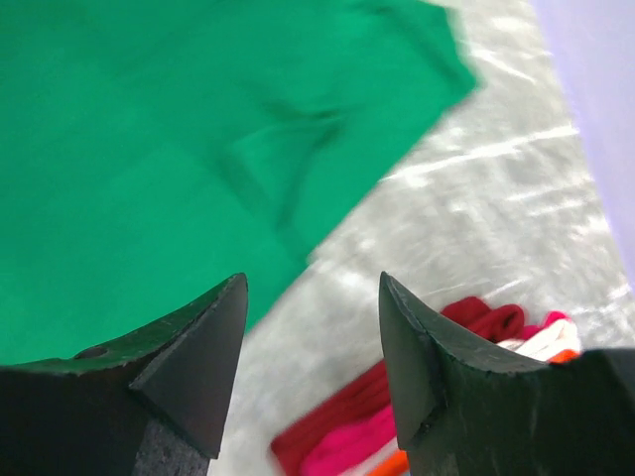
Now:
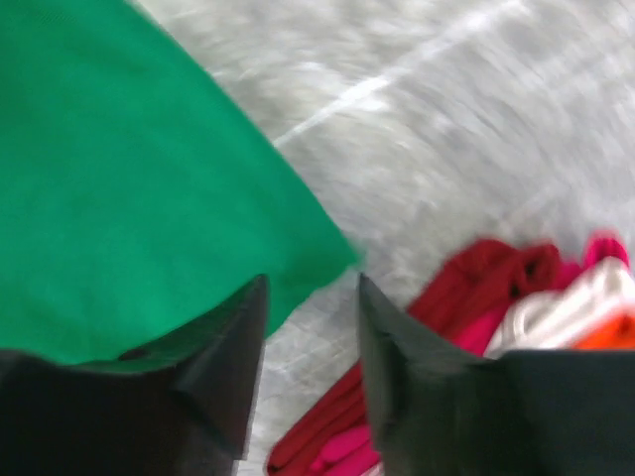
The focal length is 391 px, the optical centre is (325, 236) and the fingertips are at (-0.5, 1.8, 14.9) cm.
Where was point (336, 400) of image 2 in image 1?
[340, 400]
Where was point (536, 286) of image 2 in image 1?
[508, 335]
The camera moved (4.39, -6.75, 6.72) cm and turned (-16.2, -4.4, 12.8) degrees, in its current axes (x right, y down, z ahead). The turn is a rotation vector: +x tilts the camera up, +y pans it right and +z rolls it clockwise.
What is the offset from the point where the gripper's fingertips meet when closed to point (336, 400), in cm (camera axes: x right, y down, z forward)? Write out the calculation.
Same point in image 1: (340, 400)
Lens distortion: small
Corrected for the turn = (340, 400) rotated by (16.2, 4.4, -12.8) degrees = (390, 273)
Parallax in y = 273 - 400 = -127 px
Pixels from centre = 273 - 236 = 37 px
Depth = (focal length × move down - pixels from centre × move ahead) / parallax = (391 × (-6.75) - 37 × 6.72) / (-127) = (-2639.25 - 248.64) / (-127) = -2887.89 / (-127) = 22.7 cm
Right of the camera = (x - centre x) × depth / focal length = (336 - 325) × 22.7 / 391 = 0.6 cm
Down from the camera = (y - centre y) × depth / focal length = (400 - 236) × 22.7 / 391 = 9.5 cm
Offset = (right, down, depth) - fingertips = (0.6, 9.5, 22.7) - (-0.5, 1.8, 14.9) = (1.1, 7.7, 7.8) cm
Is that point where the fingertips would close? no
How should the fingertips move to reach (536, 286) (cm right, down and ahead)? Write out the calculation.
Same point in image 1: (508, 335)
Lens distortion: small
Corrected for the turn = (508, 335) rotated by (16.2, 4.4, -12.8) degrees = (548, 178)
Parallax in y = 178 - 286 = -108 px
Pixels from centre = 178 - 236 = -58 px
Depth = (focal length × move down - pixels from centre × move ahead) / parallax = (391 × (-6.75) - (-58) × 6.72) / (-108) = (-2639.25 - (-389.76)) / (-108) = -2249.49 / (-108) = 20.8 cm
Right of the camera = (x - centre x) × depth / focal length = (536 - 325) × 20.8 / 391 = 11.2 cm
Down from the camera = (y - centre y) × depth / focal length = (286 - 236) × 20.8 / 391 = 2.7 cm
Offset = (right, down, depth) - fingertips = (11.2, 2.7, 20.8) - (-0.5, 1.8, 14.9) = (11.7, 0.9, 5.9) cm
Is that point where the fingertips would close? no
